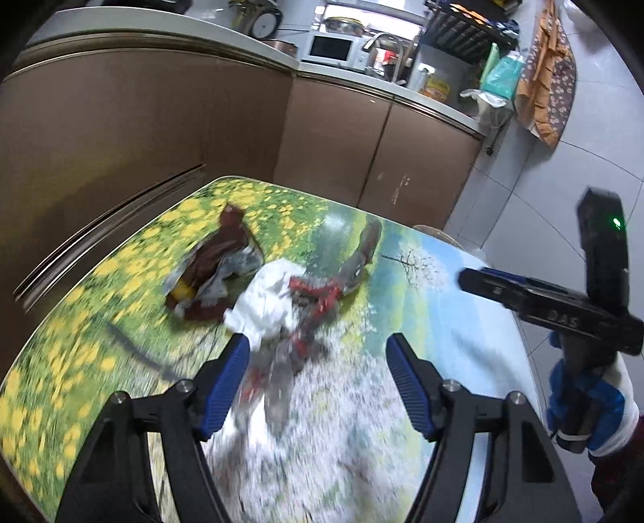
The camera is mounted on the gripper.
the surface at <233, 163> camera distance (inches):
28.9
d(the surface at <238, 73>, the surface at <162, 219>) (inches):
20.7
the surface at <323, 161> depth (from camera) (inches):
42.4
